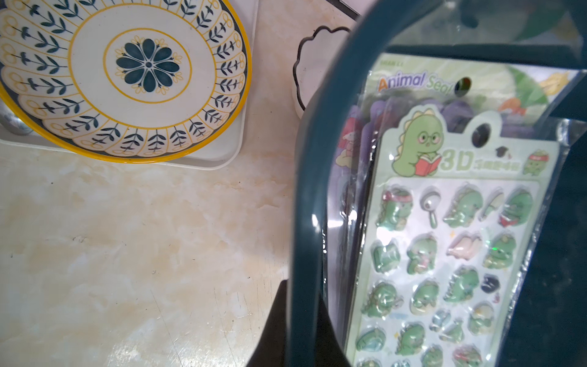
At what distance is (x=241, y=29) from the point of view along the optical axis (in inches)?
8.71

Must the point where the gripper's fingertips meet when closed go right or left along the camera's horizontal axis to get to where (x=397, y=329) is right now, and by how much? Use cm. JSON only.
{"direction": "right", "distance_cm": 5.5}

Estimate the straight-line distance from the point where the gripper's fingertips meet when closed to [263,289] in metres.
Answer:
0.155

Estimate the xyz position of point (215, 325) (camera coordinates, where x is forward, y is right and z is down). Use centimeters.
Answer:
(21.1, -8.2, 14.3)

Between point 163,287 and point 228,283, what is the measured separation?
2.39 inches

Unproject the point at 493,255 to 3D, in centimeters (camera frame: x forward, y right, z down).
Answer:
(10.8, 10.5, 3.9)

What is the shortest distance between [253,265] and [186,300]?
0.072 meters

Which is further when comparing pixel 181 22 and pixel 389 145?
pixel 181 22

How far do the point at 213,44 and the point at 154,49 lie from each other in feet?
0.197

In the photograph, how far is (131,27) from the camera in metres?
0.211

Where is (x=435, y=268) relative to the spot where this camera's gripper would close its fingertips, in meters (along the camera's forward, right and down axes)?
(0.010, 0.072, -0.007)

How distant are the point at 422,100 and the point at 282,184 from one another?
181 mm

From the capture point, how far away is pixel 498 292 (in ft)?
0.364

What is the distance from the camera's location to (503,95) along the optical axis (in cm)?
9.2

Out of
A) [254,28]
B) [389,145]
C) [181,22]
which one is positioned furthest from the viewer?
[254,28]

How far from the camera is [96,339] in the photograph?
0.181 m

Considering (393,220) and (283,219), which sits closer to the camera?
(393,220)

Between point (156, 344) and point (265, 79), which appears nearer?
point (156, 344)

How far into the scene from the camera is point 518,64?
9.3 cm

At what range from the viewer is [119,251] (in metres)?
0.193

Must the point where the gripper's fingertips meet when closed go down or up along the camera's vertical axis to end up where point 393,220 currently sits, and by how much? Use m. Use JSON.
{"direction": "up", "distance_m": 0.032}

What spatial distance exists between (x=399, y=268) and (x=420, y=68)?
8.7 centimetres

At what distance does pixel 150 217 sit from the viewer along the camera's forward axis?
20.4 centimetres

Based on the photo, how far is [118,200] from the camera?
7.78 inches

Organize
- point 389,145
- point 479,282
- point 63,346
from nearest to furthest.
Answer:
1. point 389,145
2. point 479,282
3. point 63,346

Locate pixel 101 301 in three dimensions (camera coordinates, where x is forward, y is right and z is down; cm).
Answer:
(18.5, -17.5, 10.5)

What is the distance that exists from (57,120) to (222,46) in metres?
0.163
